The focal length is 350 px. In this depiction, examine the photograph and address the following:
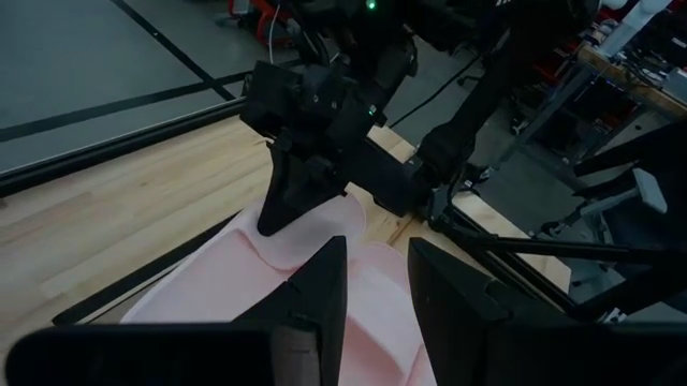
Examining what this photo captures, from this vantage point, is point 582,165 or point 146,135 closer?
point 146,135

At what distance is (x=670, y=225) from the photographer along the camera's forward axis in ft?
4.987

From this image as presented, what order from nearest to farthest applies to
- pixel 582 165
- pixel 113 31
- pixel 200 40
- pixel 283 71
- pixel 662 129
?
pixel 283 71 → pixel 662 129 → pixel 582 165 → pixel 113 31 → pixel 200 40

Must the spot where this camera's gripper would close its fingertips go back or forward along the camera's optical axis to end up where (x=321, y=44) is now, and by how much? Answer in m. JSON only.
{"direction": "forward", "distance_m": 0.154}

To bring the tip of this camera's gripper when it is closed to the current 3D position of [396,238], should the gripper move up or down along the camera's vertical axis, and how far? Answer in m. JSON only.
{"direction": "down", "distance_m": 0.057}

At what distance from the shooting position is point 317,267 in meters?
0.081

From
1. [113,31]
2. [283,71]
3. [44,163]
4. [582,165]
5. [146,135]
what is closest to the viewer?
[283,71]

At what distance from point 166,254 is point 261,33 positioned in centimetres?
262.7

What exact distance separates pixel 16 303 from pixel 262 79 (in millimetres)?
363

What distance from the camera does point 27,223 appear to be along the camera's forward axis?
1.381ft

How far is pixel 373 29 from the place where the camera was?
0.926ft

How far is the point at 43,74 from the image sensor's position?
177.0 centimetres

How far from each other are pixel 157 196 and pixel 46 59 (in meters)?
2.027

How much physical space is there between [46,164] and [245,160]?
27.6 cm

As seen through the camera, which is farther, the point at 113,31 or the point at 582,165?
the point at 113,31

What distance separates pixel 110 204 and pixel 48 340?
0.532m

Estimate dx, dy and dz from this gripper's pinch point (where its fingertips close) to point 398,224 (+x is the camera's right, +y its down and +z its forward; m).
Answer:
(0.089, 0.034, 0.545)

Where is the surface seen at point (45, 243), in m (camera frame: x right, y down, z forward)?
(-0.362, 0.057, 0.415)

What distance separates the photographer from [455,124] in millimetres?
570

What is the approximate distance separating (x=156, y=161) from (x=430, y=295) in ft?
1.883

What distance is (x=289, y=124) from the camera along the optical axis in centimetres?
28.4

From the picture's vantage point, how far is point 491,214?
782 mm

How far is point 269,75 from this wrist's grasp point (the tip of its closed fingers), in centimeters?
21.1

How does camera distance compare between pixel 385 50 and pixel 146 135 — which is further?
pixel 146 135

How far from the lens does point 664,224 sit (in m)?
1.538

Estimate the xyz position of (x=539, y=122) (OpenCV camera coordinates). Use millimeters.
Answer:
(1260, -480, 2246)

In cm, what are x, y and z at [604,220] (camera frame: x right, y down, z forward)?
(135.7, 12.6, 180.2)
